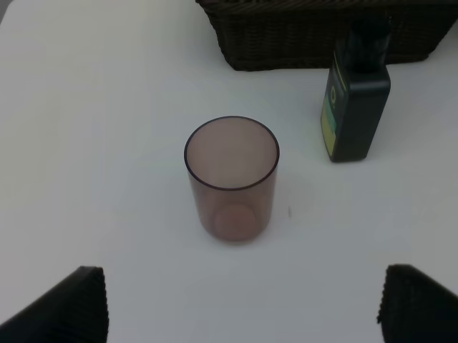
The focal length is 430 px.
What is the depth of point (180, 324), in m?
0.332
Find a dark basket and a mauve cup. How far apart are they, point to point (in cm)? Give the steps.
Dark basket: pixel (265, 35), depth ≈ 45.1 cm
Mauve cup: pixel (232, 151), depth ≈ 35.8 cm
Difference across the image ≈ 12.9 cm
Depth difference = 45.1 − 35.8 = 9.3 cm
Total distance = √(difference across the image² + depth difference²) = √(12.9² + 9.3²) = 15.9 cm
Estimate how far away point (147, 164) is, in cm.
42.3
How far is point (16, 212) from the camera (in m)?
0.391
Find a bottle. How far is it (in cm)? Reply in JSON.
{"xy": [358, 86], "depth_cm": 34.2}
